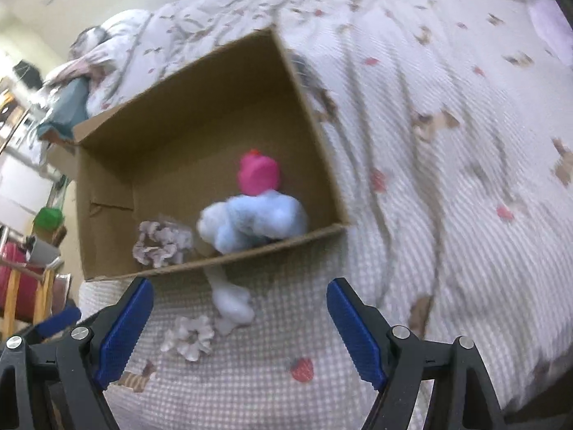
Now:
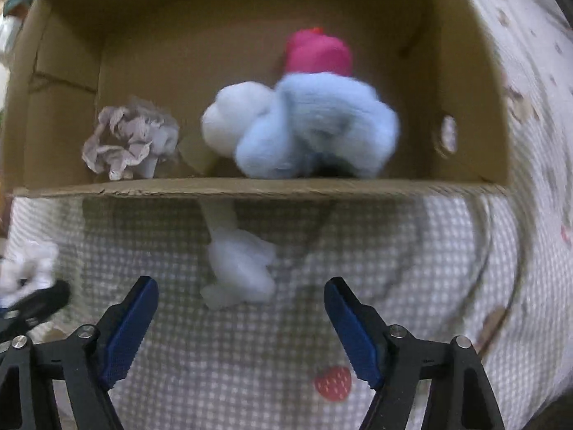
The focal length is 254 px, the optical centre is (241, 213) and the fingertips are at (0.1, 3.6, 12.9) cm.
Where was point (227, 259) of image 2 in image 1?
[224, 302]
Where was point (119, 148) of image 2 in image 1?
[157, 248]
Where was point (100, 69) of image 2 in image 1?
[133, 194]
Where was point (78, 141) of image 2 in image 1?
[129, 246]
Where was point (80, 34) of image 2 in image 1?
[114, 171]
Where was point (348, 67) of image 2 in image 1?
[273, 172]
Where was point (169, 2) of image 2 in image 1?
[167, 141]
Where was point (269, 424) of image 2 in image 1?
[265, 405]
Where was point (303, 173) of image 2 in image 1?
[250, 246]
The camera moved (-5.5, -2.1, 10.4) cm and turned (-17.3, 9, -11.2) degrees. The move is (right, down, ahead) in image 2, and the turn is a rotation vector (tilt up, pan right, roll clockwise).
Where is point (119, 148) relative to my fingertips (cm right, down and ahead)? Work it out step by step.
Same point in image 1: (157, 248)
Lens distortion: too large to triangulate
Estimated depth ≈ 17.4 cm
Right of the camera ≈ -9.4 cm
Down from the camera ≈ -5.0 cm
Offset = (right, down, depth) - fingertips = (-9.4, -5.0, 17.4) - (0.1, 3.6, 12.9) = (-9.5, -8.6, 4.5) cm
Between the fingers? no
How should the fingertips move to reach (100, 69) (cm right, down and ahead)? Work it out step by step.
Same point in image 1: (133, 194)
Lens distortion: too large to triangulate
Estimated depth ≈ 19.8 cm
Right of the camera ≈ -14.4 cm
Down from the camera ≈ -14.7 cm
Offset = (right, down, depth) - fingertips = (-14.4, -14.7, 19.8) - (0.1, 3.6, 12.9) = (-14.5, -18.3, 6.9) cm
Between the fingers? no
